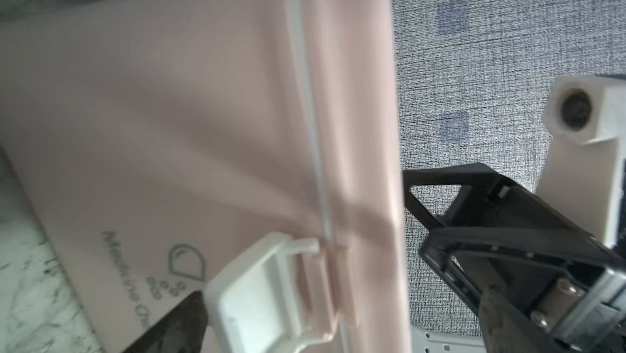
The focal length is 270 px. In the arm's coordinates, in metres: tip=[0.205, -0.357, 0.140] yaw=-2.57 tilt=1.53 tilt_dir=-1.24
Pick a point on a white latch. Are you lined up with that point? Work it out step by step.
White latch: pixel (262, 321)
Where the gripper would land if lowered vertically: (26, 325)
Error right in the image ~ -0.011 m (as if seen from straight overhead; perspective puts the point's pixel right of the landing spot)
Error up in the image ~ -0.008 m
Image right, in the arm's axes = (cos(yaw), sin(yaw)) = (cos(-2.57), sin(-2.57)) = (-0.841, -0.541)
Image up, in the arm's axes = (-sin(yaw), cos(yaw)) = (0.541, -0.841)
Move = error right * image right + error up * image up = -0.011 * (-0.841, -0.541) + (-0.008) * (0.541, -0.841) = (0.005, 0.013) m
New position = tip + move = (0.205, -0.357) + (0.005, 0.013) = (0.210, -0.344) m
Distance to move = sqrt(0.005**2 + 0.013**2) = 0.014 m
Lined up (within 0.02 m)? 0.014 < 0.02, so yes
